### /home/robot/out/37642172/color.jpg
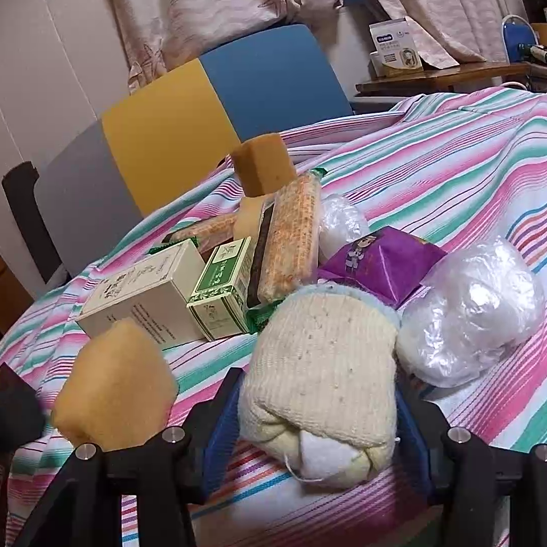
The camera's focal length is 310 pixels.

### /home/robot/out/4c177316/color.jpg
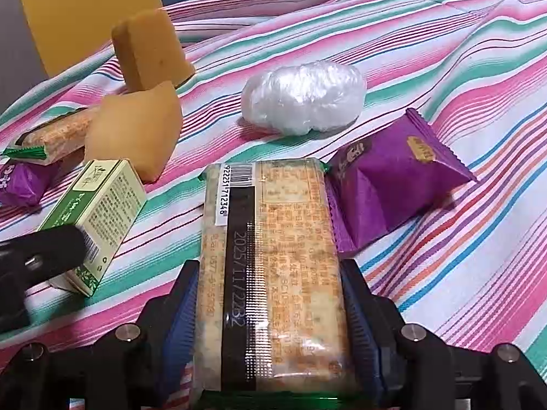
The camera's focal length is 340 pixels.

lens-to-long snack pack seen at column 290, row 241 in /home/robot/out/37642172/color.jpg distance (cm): 17.5
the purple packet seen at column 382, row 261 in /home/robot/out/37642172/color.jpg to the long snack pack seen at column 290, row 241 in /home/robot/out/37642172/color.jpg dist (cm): 5.6
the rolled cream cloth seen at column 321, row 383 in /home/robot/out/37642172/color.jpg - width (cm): 4.9
